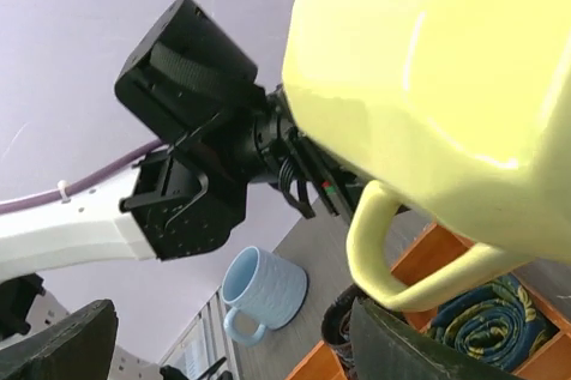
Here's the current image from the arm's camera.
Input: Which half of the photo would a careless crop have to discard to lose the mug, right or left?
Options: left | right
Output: right
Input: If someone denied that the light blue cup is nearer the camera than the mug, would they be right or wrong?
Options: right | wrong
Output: right
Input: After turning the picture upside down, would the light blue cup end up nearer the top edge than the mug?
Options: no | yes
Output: yes
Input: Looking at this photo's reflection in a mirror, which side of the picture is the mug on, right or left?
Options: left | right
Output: left
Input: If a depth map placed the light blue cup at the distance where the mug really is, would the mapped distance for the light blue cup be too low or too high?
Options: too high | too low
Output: too low
